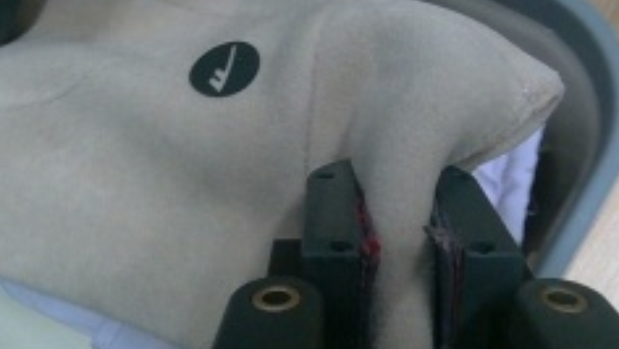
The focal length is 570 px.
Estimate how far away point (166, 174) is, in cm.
11.5
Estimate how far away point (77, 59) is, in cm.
13.7
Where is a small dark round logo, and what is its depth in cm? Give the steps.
Pixel: (226, 66)
Edges: (192, 69), (258, 69)
Span in the image = 258 - 192 = 66 px
Physical span ≈ 1.6 cm
Distance = focal length × physical span / span in the image = 570 × 1.6 / 66 = 13.8 cm
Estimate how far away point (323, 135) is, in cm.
11.5
